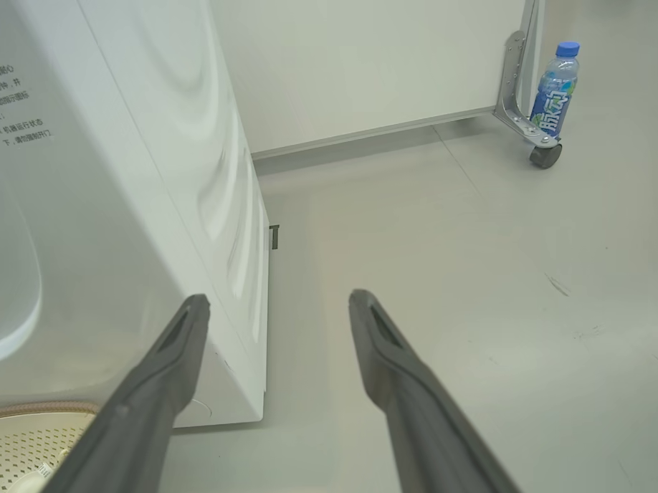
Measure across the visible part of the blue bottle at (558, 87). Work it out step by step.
Physical span: about 6.9 cm
Endpoints: (540, 81), (573, 92)
Apparent span = sqrt((573 - 540)^2 + (92 - 81)^2) = 35 px
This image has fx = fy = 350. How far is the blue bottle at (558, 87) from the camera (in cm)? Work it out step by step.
Depth = focal length * physical span / apparent span = 350 * 6.9 / 35 = 69.0 cm
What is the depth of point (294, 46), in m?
0.689
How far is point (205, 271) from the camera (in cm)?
33.3
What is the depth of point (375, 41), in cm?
69.8
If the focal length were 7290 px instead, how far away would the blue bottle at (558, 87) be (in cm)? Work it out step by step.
Depth = focal length * physical span / apparent span = 7290 * 6.9 / 35 = 1437.2 cm
